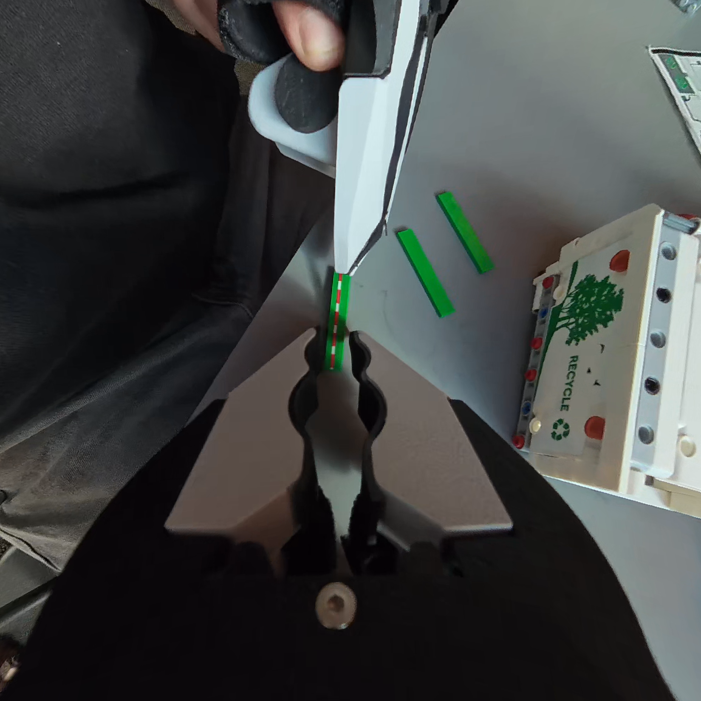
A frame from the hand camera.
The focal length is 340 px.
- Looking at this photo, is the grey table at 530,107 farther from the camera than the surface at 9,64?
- Yes.
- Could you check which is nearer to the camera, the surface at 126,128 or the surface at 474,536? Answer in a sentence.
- Of the surface at 474,536 and the surface at 126,128, the one nearer the lens is the surface at 474,536.
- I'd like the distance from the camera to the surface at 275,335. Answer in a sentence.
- In this image, the depth of the surface at 275,335 is roughly 15 cm.
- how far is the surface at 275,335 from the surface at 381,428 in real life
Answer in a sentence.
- A string stretched from the surface at 381,428 to the surface at 275,335 would measure 8 cm.
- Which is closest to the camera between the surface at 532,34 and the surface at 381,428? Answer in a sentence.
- Checking the surface at 532,34 against the surface at 381,428, the one with less depth is the surface at 381,428.
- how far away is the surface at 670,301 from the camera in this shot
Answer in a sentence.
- The camera's distance to the surface at 670,301 comes out to 12 cm.
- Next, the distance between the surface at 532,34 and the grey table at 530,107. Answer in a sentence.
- The 3D distance between the surface at 532,34 and the grey table at 530,107 comes to 7 cm.
